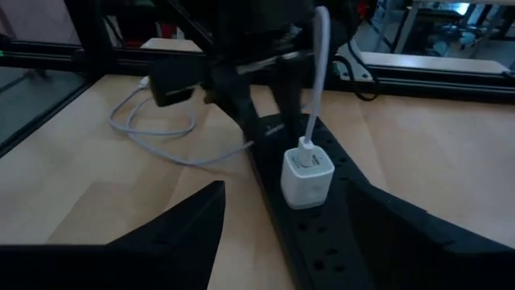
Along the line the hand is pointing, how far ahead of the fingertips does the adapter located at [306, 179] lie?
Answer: 7.5 cm or so.
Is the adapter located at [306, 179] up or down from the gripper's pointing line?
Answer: Move the gripper down.
